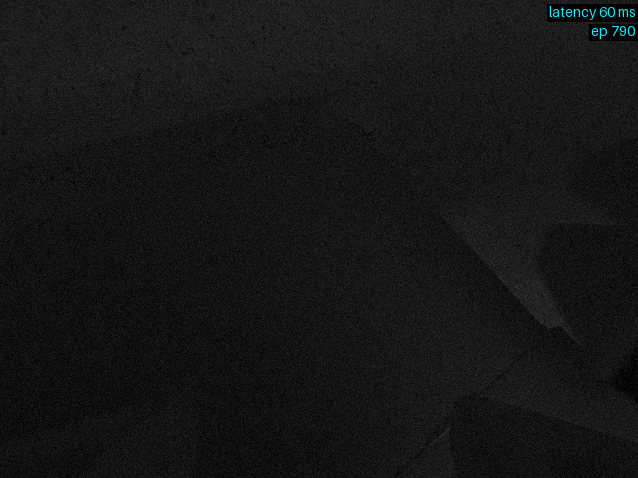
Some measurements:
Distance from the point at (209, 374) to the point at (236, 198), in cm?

It comes to 5.3 centimeters.

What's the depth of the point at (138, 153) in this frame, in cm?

It's about 17.2 centimeters away.

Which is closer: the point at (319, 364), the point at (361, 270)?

The point at (319, 364) is closer to the camera.

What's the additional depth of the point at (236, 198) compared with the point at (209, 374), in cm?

Approximately 3.0 centimeters.

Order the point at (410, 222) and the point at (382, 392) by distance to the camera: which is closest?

The point at (382, 392) sits closer.

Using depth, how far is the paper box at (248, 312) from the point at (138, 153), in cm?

Best guess: 9.2 centimeters.

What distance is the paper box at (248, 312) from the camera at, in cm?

Roughly 11.7 centimeters.

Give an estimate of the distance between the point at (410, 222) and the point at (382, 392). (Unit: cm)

approx 6.0 centimeters

